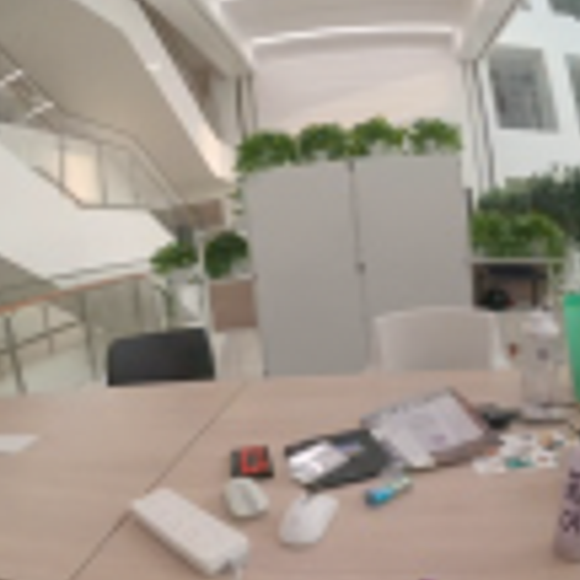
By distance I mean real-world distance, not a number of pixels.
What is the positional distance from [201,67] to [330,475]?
8870mm

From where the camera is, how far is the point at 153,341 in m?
1.88

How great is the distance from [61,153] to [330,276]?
3365 mm

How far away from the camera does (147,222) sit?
6154 mm

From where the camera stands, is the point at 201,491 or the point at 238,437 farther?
the point at 238,437

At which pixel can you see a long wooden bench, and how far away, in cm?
(40, 486), 82.6 cm

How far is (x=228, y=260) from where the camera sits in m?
3.69

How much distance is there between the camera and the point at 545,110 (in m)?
6.00

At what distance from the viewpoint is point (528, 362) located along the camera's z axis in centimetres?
93.9

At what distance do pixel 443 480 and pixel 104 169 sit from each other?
5680mm

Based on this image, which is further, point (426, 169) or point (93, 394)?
point (426, 169)

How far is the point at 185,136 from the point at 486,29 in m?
4.95

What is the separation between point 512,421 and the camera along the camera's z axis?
2.905ft

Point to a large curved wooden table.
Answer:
(120,502)

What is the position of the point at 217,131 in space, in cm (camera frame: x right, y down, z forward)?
(-137.8, -309.1, 855.4)

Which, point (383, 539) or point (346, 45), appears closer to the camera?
point (383, 539)

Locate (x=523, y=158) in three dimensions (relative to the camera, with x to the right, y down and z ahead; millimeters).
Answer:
(3429, -2212, 6349)

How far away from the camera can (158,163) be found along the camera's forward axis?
7186 mm

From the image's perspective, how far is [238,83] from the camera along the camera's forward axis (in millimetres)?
8264
